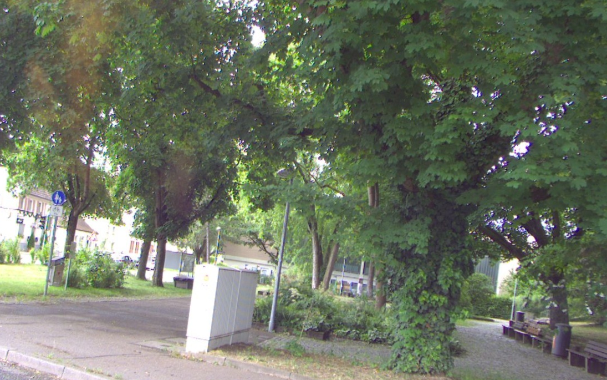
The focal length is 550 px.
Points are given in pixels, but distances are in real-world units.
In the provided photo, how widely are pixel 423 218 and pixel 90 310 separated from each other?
28.8 ft

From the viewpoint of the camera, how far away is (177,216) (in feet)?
86.8

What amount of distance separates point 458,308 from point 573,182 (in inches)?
121

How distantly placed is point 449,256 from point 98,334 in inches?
234

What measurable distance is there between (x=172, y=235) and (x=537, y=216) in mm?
20669

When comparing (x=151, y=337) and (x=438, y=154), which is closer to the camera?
(x=438, y=154)

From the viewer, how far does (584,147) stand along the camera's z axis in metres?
6.59

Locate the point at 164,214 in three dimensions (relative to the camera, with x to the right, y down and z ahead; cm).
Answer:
(-697, 118, 2682)

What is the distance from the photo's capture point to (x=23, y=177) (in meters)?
25.9

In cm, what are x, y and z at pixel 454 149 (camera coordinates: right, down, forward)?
(168, -42, 651)

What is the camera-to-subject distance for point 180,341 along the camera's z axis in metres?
9.78

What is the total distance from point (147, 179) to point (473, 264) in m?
16.1

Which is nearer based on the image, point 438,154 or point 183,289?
point 438,154

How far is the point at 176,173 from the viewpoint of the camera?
79.7 ft

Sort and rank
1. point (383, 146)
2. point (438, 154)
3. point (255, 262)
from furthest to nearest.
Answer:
1. point (255, 262)
2. point (383, 146)
3. point (438, 154)

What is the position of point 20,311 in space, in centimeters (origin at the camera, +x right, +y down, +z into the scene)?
(-594, 242, 1074)

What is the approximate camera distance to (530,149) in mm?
6899

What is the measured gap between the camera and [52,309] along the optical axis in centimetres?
1182

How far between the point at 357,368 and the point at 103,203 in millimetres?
24688

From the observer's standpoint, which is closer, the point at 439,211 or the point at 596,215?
the point at 596,215

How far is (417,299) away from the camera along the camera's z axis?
8666 millimetres

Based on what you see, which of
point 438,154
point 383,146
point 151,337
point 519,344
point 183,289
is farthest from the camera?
point 183,289

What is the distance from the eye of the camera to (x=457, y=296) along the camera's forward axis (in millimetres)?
8698
